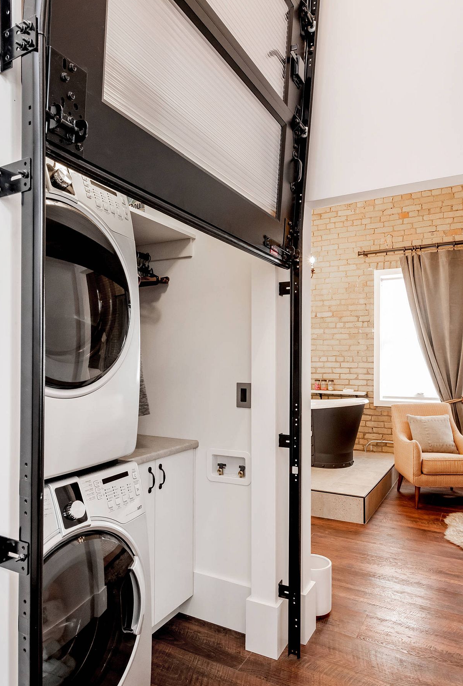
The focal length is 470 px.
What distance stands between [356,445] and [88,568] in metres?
4.70

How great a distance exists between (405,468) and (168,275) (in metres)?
3.03

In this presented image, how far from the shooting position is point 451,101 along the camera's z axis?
1912 mm

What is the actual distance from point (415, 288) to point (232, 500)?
12.6 feet

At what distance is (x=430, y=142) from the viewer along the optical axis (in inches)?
76.5

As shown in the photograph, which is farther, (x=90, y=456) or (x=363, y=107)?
(x=363, y=107)

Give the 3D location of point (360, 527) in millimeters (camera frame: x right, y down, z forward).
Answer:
(1013, 1450, 3616)

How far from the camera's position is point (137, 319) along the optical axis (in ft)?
5.62

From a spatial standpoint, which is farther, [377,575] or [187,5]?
[377,575]

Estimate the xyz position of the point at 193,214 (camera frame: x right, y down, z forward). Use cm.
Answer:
(-12, -40, 149)

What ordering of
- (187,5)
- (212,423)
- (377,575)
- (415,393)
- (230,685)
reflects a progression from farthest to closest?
1. (415,393)
2. (377,575)
3. (212,423)
4. (230,685)
5. (187,5)

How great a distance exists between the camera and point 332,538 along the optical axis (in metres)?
3.37

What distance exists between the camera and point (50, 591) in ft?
4.01

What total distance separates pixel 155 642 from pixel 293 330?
5.16 feet

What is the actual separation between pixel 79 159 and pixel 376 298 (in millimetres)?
4935

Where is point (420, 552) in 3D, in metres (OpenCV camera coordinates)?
(1.29, 1.43, 3.12)

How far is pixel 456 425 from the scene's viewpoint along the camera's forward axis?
4.89 m

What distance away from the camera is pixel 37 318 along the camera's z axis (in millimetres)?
919

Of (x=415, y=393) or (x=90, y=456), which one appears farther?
(x=415, y=393)

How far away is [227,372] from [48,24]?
1.62 meters

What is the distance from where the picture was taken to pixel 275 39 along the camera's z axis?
1.91m

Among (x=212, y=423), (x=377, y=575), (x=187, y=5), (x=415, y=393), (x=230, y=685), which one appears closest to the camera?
(x=187, y=5)

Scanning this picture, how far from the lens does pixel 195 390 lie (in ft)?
7.96
